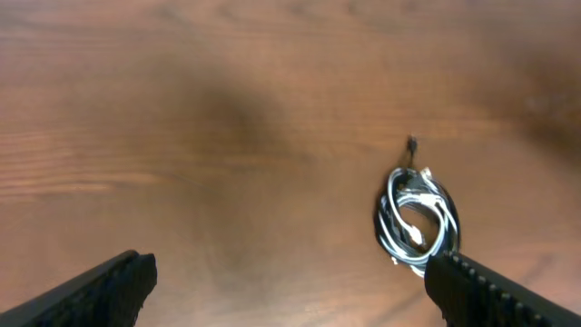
> I want to know how far the coil at (418,218) is from point (58,94). (Unit: inches)
18.9 in
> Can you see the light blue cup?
no
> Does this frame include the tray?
no
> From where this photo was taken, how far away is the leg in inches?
The camera can't see the leg from here.
